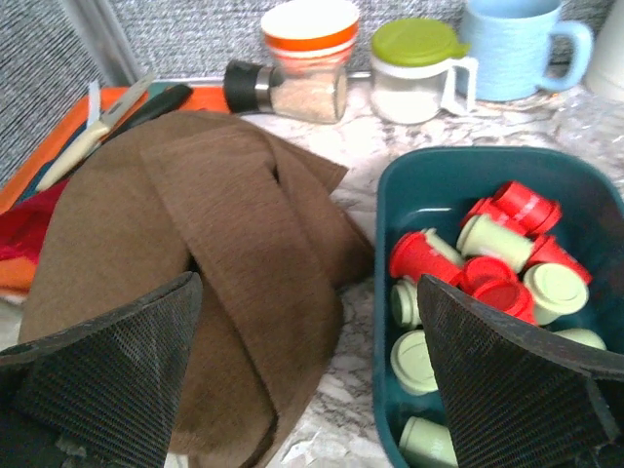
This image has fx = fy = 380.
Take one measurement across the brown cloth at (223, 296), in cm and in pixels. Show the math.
Real size: about 23.5 cm
Edge pixels: (53, 217), (334, 348)
Size in the image = sqrt((334 - 53)^2 + (348 - 217)^2) = 310 px
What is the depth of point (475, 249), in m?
0.269
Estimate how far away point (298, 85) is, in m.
0.418
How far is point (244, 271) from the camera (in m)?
0.211
